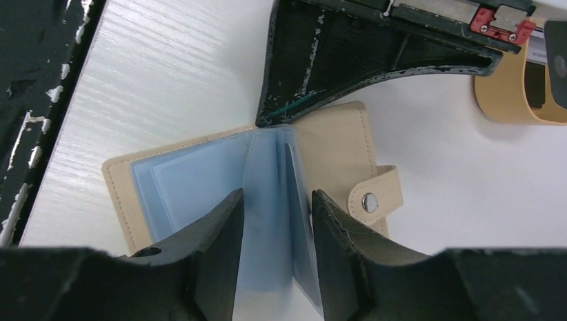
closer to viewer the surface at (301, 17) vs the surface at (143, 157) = The surface at (301, 17)
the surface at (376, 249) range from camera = 8 cm
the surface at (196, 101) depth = 18 cm
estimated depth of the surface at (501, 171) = 29 cm
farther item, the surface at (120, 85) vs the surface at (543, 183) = The surface at (543, 183)
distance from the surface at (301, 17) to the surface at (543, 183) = 34 cm
